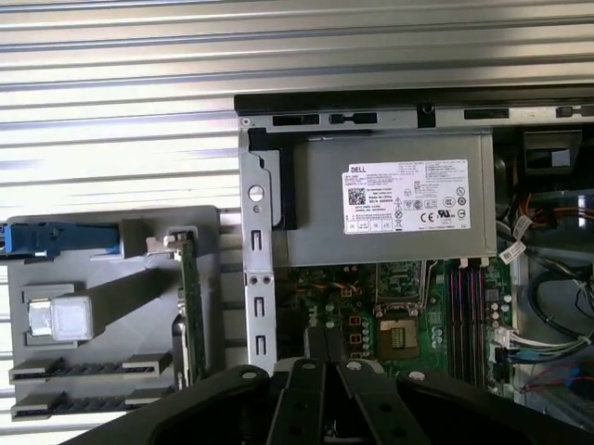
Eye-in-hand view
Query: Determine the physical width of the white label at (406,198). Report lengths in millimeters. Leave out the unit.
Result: 42
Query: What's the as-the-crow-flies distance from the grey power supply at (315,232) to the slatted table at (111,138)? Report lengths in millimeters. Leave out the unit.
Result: 271
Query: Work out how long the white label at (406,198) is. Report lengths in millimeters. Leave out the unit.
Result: 77
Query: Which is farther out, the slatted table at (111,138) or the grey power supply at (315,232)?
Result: slatted table
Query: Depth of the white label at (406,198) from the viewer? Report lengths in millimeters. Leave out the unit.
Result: 223
